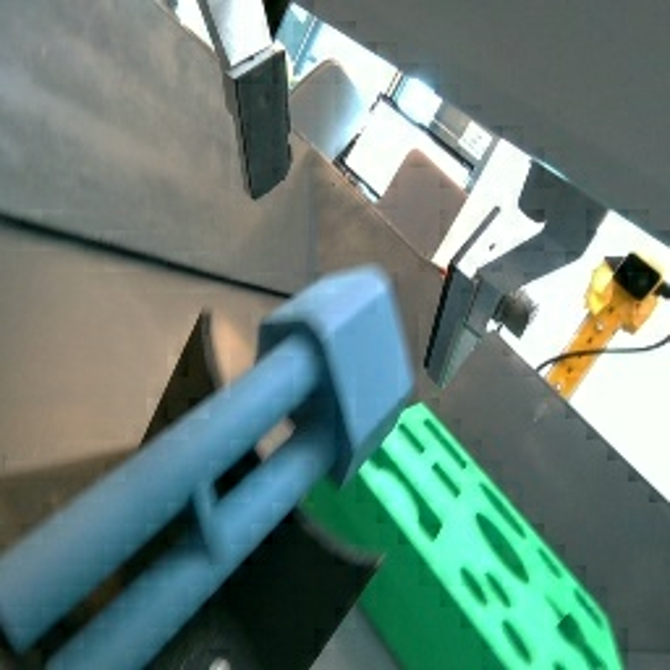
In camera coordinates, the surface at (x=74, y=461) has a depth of 18cm.
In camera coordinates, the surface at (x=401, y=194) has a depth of 143cm.
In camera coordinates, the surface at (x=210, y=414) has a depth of 14cm.
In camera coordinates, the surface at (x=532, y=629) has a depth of 26cm.
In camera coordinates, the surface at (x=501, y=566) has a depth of 30cm.
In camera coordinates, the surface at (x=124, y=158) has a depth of 36cm.
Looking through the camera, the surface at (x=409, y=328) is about 59cm away.
